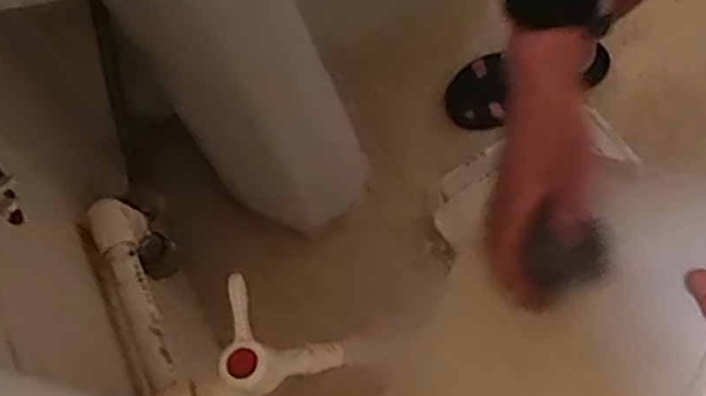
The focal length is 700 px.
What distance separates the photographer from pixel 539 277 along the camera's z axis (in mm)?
462

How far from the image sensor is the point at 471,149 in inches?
43.70

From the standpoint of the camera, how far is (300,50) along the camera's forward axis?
2.397ft

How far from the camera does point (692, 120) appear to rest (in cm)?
103.7

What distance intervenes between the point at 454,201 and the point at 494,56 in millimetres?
245

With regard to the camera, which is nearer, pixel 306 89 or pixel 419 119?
pixel 306 89

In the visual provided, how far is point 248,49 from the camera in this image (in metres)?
0.695

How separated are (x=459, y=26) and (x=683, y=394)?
0.787 meters

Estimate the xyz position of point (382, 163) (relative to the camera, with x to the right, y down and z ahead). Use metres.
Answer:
(0.048, -0.054, 1.074)

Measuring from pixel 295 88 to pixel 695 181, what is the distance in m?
0.454

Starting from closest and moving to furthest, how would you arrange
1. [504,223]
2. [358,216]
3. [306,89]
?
[504,223], [306,89], [358,216]

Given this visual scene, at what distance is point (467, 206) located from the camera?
96.5 cm

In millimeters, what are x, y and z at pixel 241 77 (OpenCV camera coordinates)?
(-111, -123, 721)

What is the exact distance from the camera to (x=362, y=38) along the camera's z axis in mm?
999

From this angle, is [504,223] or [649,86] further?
[649,86]

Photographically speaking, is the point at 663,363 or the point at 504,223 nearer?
the point at 663,363

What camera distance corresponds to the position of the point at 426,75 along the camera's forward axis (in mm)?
1082

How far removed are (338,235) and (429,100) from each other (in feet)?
0.862

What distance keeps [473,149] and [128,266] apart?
687mm

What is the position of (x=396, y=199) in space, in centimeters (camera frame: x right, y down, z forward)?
(7.0, 0.1, 108.0)

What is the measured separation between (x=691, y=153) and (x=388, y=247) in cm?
48.4

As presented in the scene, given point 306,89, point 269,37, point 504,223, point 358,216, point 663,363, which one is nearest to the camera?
point 663,363

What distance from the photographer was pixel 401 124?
1082mm
